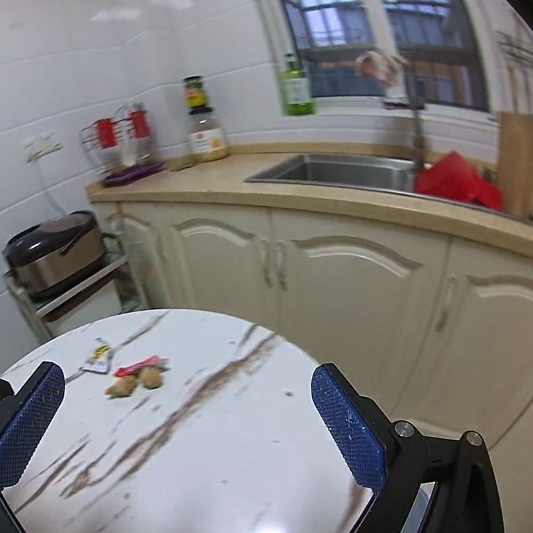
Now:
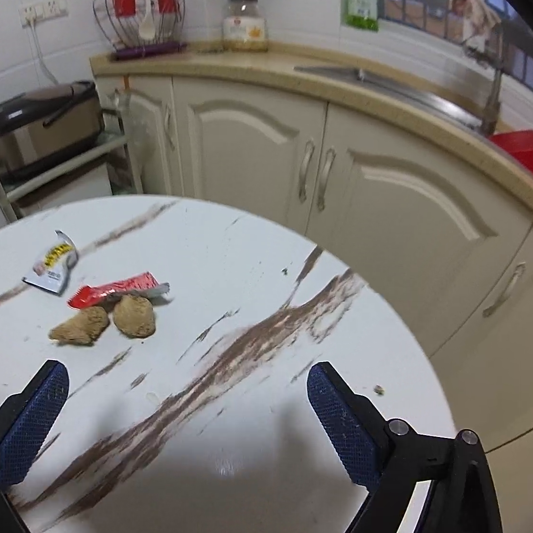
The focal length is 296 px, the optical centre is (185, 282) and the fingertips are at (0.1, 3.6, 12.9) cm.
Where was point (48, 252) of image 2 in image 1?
[95, 351]
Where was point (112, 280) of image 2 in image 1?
[136, 362]
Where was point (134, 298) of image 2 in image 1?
[149, 368]
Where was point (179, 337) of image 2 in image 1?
[175, 385]
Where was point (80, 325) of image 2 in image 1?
[122, 385]
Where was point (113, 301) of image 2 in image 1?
[138, 371]
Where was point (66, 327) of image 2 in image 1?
[113, 387]
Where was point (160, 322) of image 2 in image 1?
[165, 380]
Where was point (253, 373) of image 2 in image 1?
[215, 396]
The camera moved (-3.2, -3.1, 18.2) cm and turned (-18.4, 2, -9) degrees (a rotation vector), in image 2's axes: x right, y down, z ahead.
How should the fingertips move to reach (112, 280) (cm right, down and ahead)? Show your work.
Same point in image 1: (136, 362)
Lens distortion: too large to triangulate
Estimated depth ≈ 23.8 cm
Right of the camera = (x - centre x) × depth / focal length = (112 - 185) × 23.8 / 296 = -5.9 cm
Down from the camera = (y - centre y) × depth / focal length = (280 - 282) × 23.8 / 296 = -0.2 cm
Offset = (right, down, depth) - fingertips = (-5.9, -0.2, 23.8) - (0.1, 3.6, 12.9) = (-6.0, -3.8, 10.9) cm
If I closed now, would that point be between the fingertips? no
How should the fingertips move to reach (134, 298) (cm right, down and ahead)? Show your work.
Same point in image 1: (149, 368)
Lens distortion: too large to triangulate
Estimated depth ≈ 19.7 cm
Right of the camera = (x - centre x) × depth / focal length = (134 - 185) × 19.7 / 296 = -3.4 cm
Down from the camera = (y - centre y) × depth / focal length = (298 - 282) × 19.7 / 296 = 1.1 cm
Offset = (right, down, depth) - fingertips = (-3.4, 1.1, 19.7) - (0.1, 3.6, 12.9) = (-3.5, -2.5, 6.8) cm
If I closed now, would that point be between the fingertips? no
